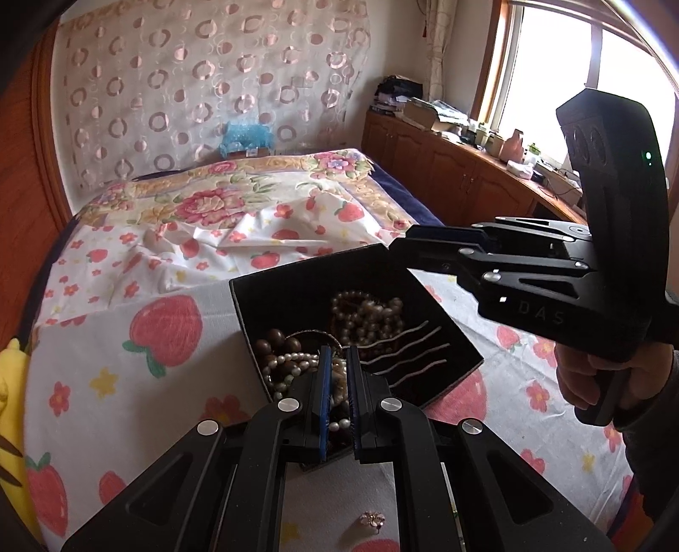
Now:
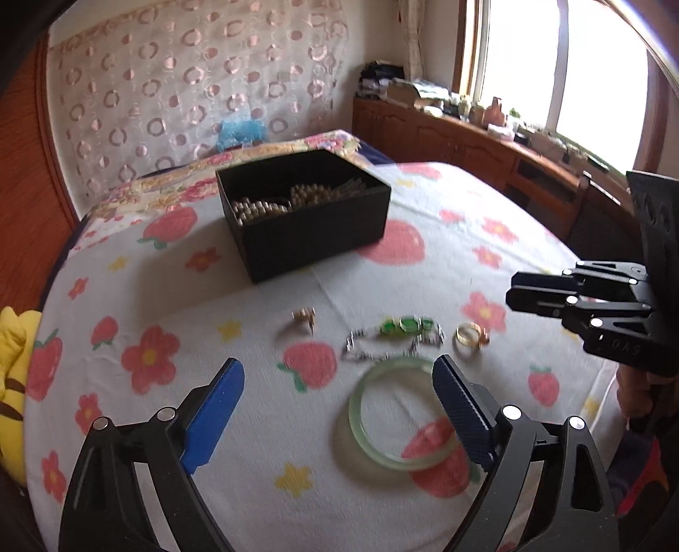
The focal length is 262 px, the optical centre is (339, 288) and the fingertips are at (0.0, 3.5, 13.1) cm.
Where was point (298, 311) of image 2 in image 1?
[366, 517]
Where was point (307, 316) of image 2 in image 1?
[375, 521]
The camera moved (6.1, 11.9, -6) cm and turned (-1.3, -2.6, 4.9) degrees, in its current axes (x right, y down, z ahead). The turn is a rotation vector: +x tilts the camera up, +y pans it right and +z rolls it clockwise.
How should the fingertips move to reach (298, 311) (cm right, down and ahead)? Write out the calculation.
Same point in image 1: (366, 517)
Lens distortion: too large to triangulate
Depth ~ 17.3 cm
Right of the camera = (x - centre x) * depth / focal length = (298 - 339) * 17.3 / 262 = -2.7 cm
Down from the camera = (y - centre y) * depth / focal length = (311 - 288) * 17.3 / 262 = 1.5 cm
Offset = (right, down, depth) - fingertips = (-2.7, 1.5, 17.3) - (0.0, 3.5, 13.1) = (-2.7, -2.0, 4.2) cm
Would the fingertips close on that exact spot? no
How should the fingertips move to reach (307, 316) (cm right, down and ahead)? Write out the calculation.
Same point in image 1: (375, 521)
Lens distortion: too large to triangulate
Depth ~ 17.2 cm
Right of the camera = (x - centre x) * depth / focal length = (307 - 339) * 17.2 / 262 = -2.1 cm
Down from the camera = (y - centre y) * depth / focal length = (316 - 288) * 17.2 / 262 = 1.8 cm
Offset = (right, down, depth) - fingertips = (-2.1, 1.8, 17.2) - (0.0, 3.5, 13.1) = (-2.1, -1.7, 4.1) cm
Would the fingertips close on that exact spot? no
